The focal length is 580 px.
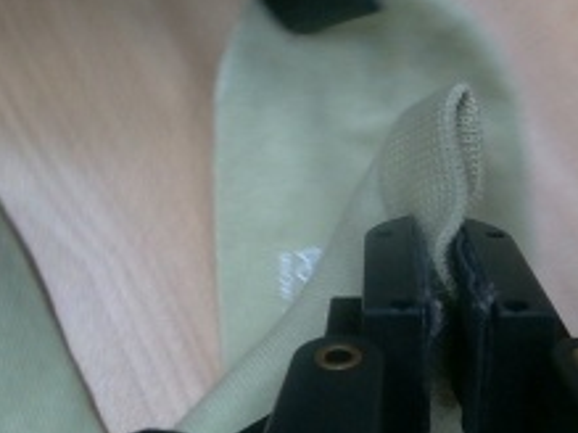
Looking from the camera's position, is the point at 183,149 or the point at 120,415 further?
the point at 183,149

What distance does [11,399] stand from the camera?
0.134 metres

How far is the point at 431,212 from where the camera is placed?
9.4 centimetres

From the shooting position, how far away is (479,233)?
0.092m

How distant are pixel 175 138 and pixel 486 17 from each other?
0.313 feet

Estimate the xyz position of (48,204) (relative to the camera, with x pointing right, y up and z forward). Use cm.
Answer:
(-5.8, 0.3, 15.1)

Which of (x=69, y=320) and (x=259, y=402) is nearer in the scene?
(x=259, y=402)

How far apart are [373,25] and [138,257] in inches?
3.21

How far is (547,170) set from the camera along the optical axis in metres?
0.147

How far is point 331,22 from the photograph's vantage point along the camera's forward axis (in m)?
0.135

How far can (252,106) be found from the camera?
148mm

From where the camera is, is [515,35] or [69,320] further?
[515,35]

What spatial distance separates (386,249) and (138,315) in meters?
0.075

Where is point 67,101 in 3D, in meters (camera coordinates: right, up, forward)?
(-0.057, 0.030, 0.161)

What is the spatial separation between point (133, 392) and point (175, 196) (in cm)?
4.8

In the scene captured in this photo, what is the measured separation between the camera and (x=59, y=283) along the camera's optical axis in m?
0.144

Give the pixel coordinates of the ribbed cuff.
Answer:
(439, 165)

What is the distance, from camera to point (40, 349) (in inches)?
5.45
